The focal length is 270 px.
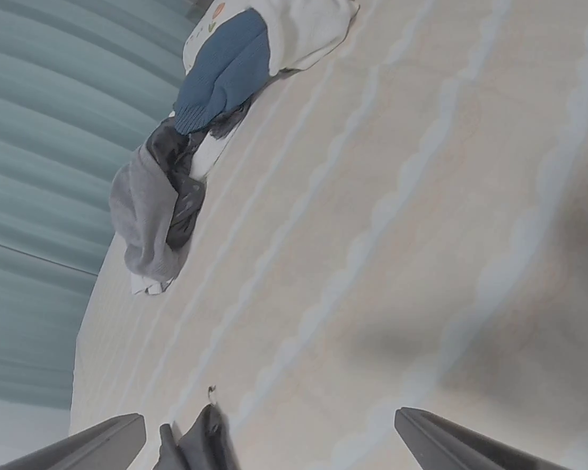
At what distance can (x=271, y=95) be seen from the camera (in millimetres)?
364

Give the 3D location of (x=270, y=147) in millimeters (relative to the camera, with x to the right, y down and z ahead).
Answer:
(-25, -99, 307)

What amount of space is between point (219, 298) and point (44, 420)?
2.824 meters

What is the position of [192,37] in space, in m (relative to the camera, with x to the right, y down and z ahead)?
(-0.336, -0.718, 0.848)

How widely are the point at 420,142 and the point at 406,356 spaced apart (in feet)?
0.425

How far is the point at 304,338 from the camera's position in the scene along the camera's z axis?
0.174 m

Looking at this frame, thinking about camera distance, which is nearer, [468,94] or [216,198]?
[468,94]

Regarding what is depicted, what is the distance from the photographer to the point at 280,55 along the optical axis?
30.0 cm

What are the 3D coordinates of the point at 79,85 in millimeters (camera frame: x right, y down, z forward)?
(-994, -773, 1026)

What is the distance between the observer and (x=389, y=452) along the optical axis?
10.6 centimetres

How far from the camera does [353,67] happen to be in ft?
0.825

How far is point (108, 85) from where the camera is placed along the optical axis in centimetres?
110.3

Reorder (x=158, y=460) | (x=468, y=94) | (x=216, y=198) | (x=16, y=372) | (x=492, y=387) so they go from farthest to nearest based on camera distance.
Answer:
(x=16, y=372)
(x=216, y=198)
(x=158, y=460)
(x=468, y=94)
(x=492, y=387)

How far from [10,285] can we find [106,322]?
4.184 feet

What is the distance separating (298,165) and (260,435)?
227 millimetres

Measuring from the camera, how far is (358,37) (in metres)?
0.266

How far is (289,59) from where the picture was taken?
12.22 inches

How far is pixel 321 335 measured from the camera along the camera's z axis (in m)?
0.166

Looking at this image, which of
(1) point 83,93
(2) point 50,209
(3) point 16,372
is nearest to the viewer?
(1) point 83,93

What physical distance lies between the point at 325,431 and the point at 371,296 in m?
0.084

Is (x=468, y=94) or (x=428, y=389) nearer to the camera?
(x=428, y=389)

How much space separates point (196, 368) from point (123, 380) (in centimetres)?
28.6
